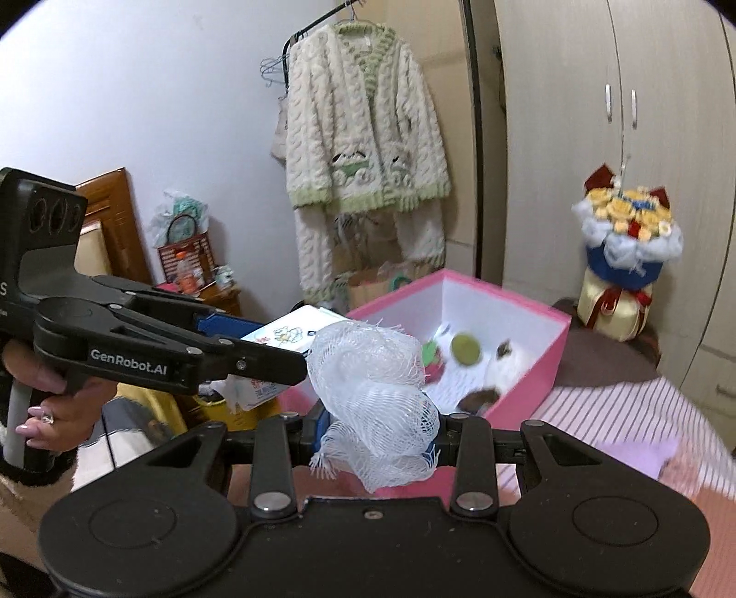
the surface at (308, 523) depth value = 2 inches
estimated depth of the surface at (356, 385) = 4 inches
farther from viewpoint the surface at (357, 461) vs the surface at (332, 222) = The surface at (332, 222)
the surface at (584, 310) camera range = 29 inches
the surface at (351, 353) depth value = 5 inches
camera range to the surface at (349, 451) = 4 inches
